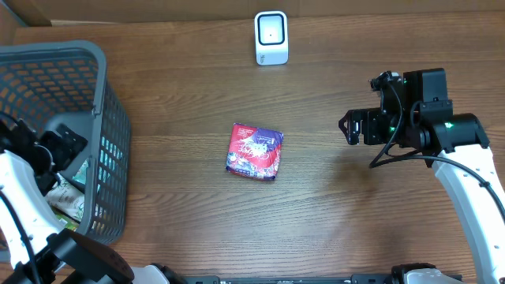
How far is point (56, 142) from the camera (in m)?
0.681
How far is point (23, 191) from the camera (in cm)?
46.2
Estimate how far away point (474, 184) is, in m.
0.452
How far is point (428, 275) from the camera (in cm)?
62.1
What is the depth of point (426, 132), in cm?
50.9
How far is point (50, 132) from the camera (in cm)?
68.1
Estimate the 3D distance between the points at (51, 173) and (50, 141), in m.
0.061
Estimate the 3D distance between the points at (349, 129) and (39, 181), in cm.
59.3
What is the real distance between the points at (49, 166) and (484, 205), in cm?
68.6
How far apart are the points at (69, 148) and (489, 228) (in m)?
0.682
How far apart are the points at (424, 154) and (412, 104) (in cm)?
9.0
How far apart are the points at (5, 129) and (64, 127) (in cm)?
11.9
